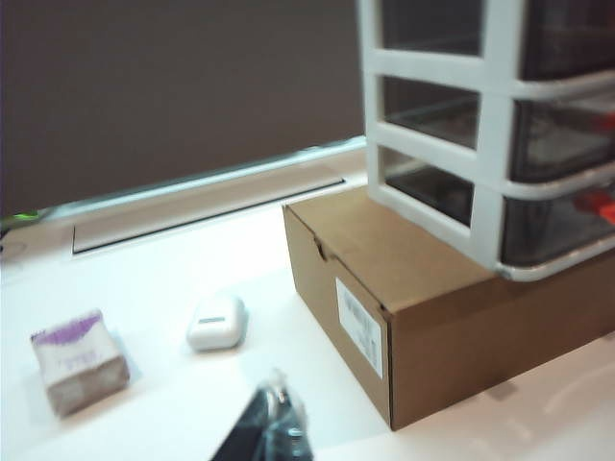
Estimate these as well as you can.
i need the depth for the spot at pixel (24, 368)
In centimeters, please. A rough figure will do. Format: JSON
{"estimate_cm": 37}
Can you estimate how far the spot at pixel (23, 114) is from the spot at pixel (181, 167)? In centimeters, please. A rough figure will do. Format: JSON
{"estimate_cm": 21}
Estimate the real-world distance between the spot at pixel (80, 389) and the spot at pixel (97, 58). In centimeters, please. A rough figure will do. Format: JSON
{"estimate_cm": 44}
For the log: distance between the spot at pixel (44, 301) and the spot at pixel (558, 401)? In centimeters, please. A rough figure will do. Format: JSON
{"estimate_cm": 47}
